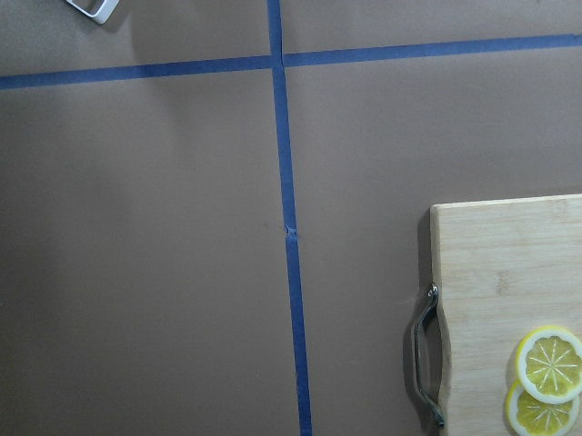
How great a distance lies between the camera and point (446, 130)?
33.6cm

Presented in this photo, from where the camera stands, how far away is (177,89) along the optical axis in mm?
333

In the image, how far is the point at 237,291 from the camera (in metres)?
0.344

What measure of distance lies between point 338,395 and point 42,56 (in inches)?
14.22

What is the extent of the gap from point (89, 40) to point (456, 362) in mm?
384

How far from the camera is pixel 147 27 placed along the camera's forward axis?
0.330m

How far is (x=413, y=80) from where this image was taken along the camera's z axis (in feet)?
1.093

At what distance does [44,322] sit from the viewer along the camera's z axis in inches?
13.58

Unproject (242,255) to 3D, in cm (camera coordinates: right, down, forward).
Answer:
(-4.0, 2.9, 34.2)

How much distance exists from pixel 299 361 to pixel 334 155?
171 millimetres

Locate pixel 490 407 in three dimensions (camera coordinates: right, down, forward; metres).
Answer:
(0.159, 0.149, 0.336)

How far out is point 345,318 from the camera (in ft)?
1.135

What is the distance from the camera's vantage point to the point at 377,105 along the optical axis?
1.097ft

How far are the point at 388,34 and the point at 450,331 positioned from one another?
9.39 inches

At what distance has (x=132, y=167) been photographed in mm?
337

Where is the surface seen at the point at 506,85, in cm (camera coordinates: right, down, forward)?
(17.0, -10.7, 33.4)

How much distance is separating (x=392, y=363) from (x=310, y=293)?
0.293 ft

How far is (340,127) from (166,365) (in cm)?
24.0
